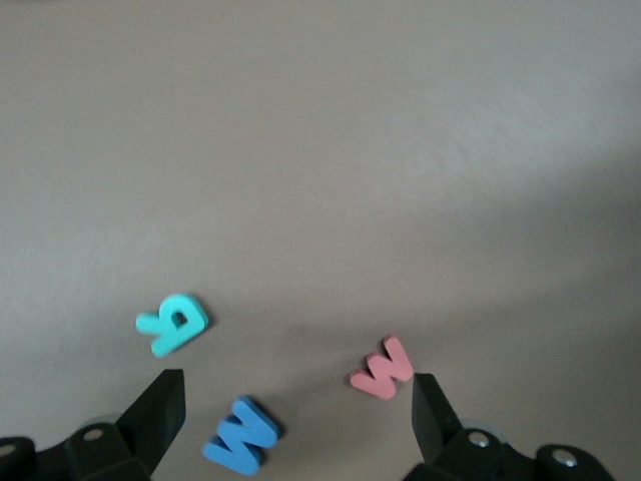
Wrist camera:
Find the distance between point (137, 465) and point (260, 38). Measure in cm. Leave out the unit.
21.3
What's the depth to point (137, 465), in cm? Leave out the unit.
8.5
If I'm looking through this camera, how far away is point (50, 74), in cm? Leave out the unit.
22.1
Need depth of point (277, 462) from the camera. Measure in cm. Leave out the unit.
22.2
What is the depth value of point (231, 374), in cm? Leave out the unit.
22.2
